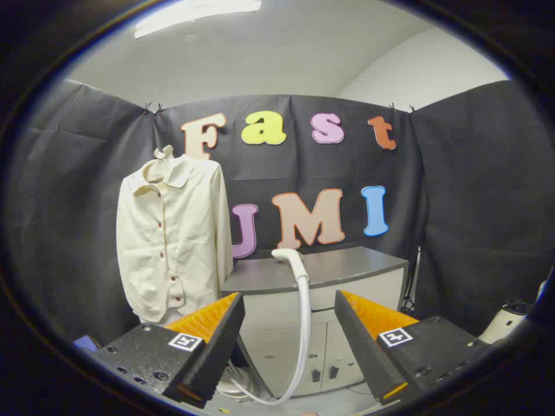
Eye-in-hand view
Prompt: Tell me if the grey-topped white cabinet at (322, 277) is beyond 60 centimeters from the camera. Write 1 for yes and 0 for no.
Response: 0

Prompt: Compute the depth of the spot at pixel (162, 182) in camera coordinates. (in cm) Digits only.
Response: 48.7

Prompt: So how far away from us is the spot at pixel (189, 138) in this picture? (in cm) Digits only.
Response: 88.6

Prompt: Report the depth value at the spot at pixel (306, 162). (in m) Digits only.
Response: 0.881

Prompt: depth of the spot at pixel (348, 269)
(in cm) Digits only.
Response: 45.6

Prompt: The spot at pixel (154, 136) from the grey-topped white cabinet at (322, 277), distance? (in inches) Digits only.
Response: 47.8

